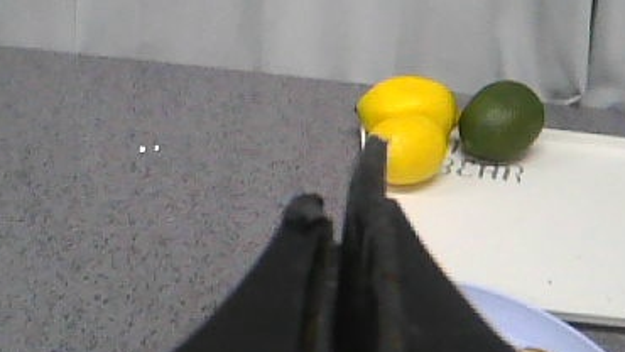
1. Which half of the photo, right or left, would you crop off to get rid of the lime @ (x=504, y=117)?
right
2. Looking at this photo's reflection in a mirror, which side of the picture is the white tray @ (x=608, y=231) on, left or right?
left
